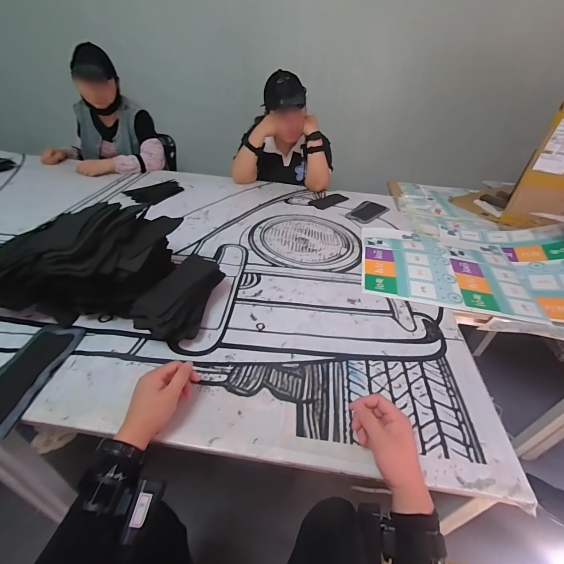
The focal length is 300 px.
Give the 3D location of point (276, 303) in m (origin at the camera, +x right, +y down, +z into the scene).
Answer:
(-0.013, 0.054, 0.763)

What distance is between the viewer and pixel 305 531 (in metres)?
0.65

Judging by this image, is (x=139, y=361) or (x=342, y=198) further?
(x=342, y=198)

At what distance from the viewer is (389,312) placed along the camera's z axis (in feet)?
2.49

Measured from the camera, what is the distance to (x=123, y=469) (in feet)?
1.35

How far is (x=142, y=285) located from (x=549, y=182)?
147.0 cm

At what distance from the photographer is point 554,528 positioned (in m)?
1.21

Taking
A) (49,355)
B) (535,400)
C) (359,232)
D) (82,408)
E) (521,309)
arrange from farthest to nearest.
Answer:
(535,400), (359,232), (521,309), (49,355), (82,408)

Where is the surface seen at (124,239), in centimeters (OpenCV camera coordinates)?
(-32.3, -8.7, 61.3)

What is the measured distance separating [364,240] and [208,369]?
0.69m

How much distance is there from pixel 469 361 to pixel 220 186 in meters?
1.19

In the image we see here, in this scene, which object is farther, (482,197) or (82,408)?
(482,197)

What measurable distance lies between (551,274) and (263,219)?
3.064 feet

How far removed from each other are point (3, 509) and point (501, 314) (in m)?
1.84

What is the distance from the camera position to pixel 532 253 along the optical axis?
99.7 centimetres

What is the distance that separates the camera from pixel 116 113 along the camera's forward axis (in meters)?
1.56

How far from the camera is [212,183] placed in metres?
1.40

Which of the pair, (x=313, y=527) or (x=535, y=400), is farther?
(x=535, y=400)

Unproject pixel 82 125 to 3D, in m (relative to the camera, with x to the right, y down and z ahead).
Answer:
(-1.092, -0.854, 1.631)

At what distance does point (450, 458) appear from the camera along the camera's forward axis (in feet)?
1.60

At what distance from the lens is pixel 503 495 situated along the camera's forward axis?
0.45 m

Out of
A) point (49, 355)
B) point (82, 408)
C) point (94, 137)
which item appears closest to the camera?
point (82, 408)

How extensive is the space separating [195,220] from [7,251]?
57.4 centimetres
